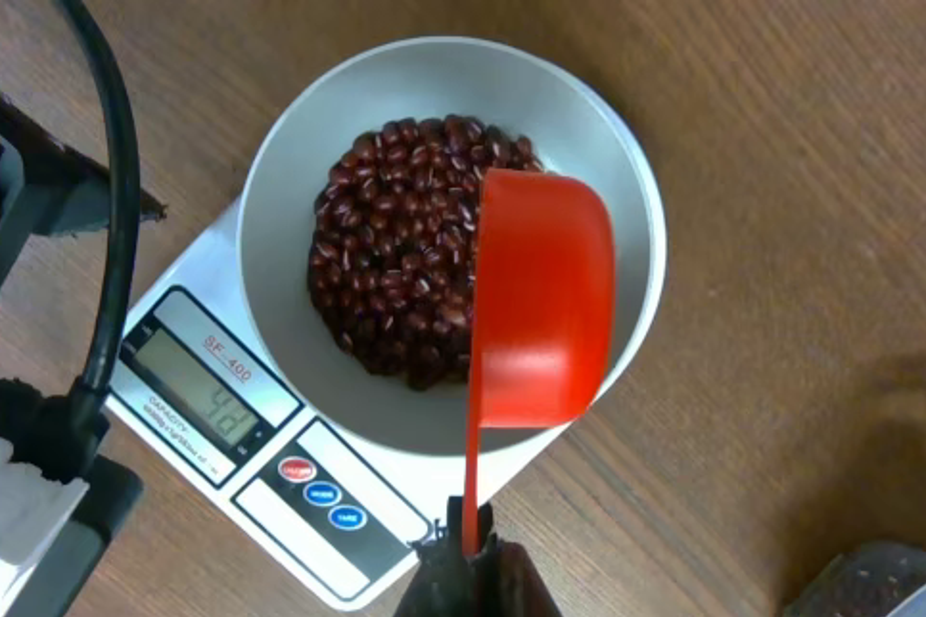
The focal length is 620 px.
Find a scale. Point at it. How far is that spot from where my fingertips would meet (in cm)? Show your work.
Where the fingertips would meet: pixel (486, 572), depth ≈ 9.5 cm
Scale: pixel (328, 497), depth ≈ 25.7 cm
Forward = object depth − fingertip depth = 25.7 − 9.5 = 16.2 cm
Right of the fingertips ≈ -6.5 cm
Down from the fingertips ≈ 2.9 cm
Distance = √(forward² + right² + down²) = √(16.2² + (-6.5)² + 2.9²) = 17.7 cm
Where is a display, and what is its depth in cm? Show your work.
Position in the image: (196, 391)
Edge pixels: (146, 345), (242, 436)
Size in the image = √((242 − 146)² + (436 − 345)²) = 132 px
True size ≈ 5.2 cm
Depth = focal length × true size / size in the image = 620 × 5.2 / 132 = 24.4 cm
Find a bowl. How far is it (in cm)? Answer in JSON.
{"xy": [422, 77], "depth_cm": 18.5}
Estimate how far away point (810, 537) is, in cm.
29.0
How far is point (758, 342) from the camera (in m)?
0.276
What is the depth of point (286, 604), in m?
0.283
